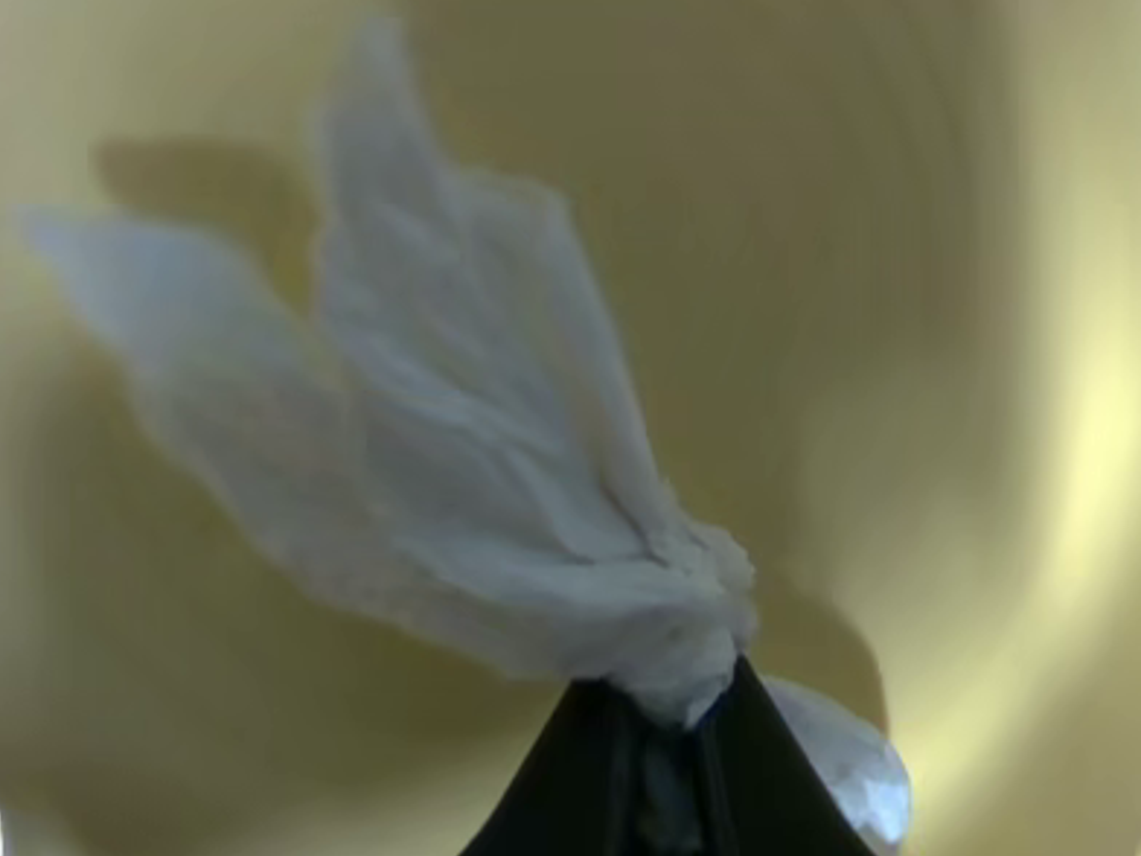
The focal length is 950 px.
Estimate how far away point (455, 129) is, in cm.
9.2
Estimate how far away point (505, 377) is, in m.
0.10
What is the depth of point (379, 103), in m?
0.09
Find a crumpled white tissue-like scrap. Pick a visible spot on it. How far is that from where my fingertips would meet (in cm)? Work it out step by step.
Where the fingertips would meet: pixel (644, 692), depth ~ 9.5 cm
Crumpled white tissue-like scrap: pixel (446, 455), depth ~ 9.2 cm
Ahead = object depth - fingertip depth = 9.2 - 9.5 = -0.3 cm
Right of the fingertips ~ -1.9 cm
Down from the fingertips ~ -2.4 cm
Straight-line distance = sqrt(ahead**2 + right**2 + down**2) = sqrt((-0.3)**2 + (-1.9)**2 + (-2.4)**2) = 3.1 cm
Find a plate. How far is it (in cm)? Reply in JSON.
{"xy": [1026, 181], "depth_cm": 11.5}
